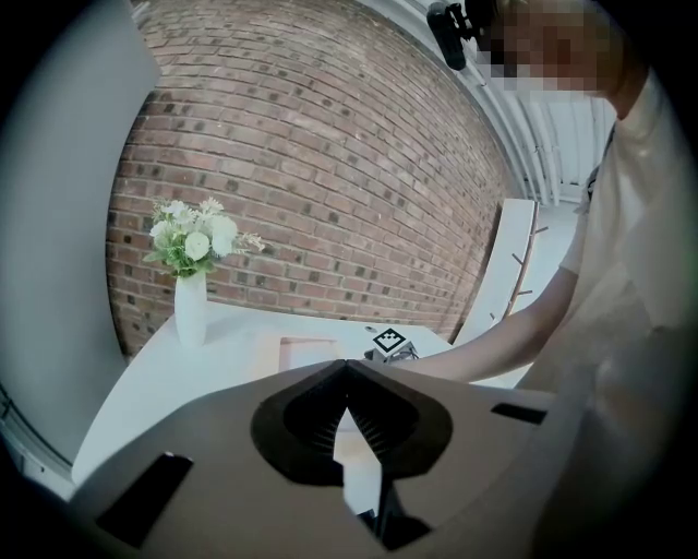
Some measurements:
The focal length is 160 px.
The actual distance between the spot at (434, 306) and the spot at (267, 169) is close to 117.0 cm.
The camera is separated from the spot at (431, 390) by 6.3 cm.
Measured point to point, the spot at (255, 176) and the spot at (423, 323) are 120.2 cm apart.
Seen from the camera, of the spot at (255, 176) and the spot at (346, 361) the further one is the spot at (255, 176).
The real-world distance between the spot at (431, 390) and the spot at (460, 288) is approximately 135.7 cm.
